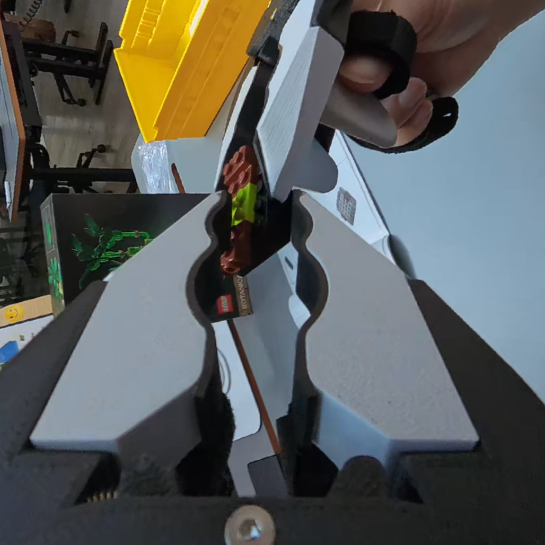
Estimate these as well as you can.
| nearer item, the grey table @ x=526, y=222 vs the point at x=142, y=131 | The grey table @ x=526, y=222. |
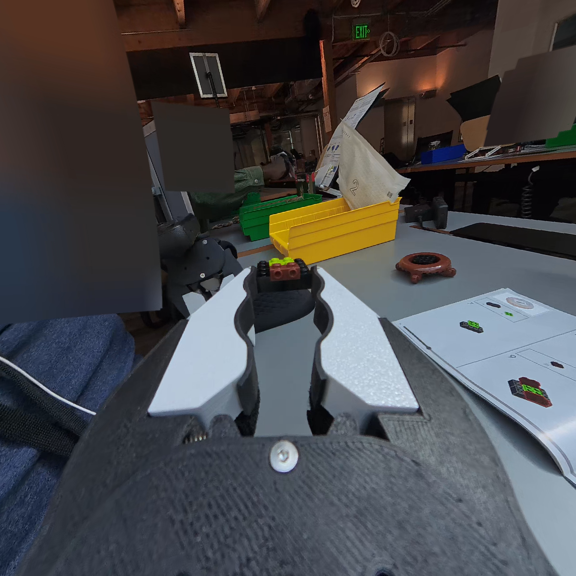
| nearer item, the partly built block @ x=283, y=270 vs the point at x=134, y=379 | The point at x=134, y=379. |
